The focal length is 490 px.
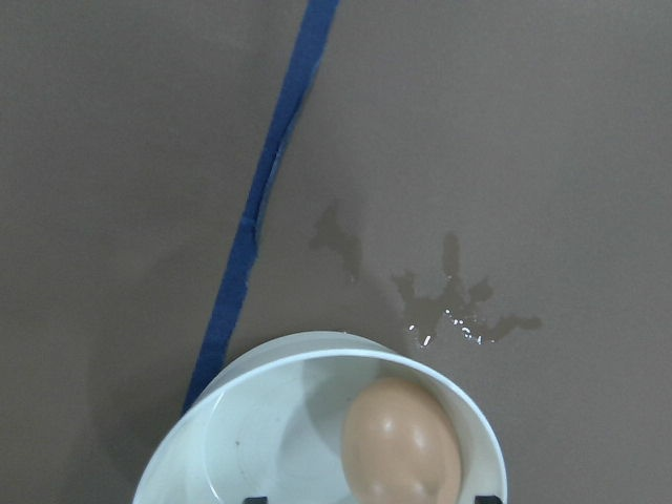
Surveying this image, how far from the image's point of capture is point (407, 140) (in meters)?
0.18

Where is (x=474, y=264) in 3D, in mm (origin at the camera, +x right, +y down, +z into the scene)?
(55, 4, 194)

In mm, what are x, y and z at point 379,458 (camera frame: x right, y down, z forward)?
(15, 71, 170)

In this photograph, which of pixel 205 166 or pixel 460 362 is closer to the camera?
pixel 205 166

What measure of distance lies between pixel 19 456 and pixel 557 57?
0.25m

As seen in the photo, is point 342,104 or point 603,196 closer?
point 342,104

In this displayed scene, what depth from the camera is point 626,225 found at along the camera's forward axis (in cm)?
20.2

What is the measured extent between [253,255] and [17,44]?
0.10 metres

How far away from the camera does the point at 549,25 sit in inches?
7.01

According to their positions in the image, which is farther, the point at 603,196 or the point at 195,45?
the point at 603,196

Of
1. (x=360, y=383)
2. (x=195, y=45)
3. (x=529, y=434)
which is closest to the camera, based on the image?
(x=195, y=45)

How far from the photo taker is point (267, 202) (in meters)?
0.17

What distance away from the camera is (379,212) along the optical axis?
7.20 inches

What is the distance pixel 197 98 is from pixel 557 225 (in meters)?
0.14

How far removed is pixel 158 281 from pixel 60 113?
63 mm

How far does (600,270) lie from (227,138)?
0.16 metres

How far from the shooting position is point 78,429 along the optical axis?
18.2 cm

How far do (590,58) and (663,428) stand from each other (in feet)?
0.57

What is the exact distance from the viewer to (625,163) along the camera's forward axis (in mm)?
196

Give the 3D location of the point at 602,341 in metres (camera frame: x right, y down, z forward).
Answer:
(0.116, 0.038, 0.212)

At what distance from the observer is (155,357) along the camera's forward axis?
181mm

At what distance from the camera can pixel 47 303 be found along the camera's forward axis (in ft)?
0.56

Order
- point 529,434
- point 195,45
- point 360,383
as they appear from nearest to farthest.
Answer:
point 195,45 < point 360,383 < point 529,434
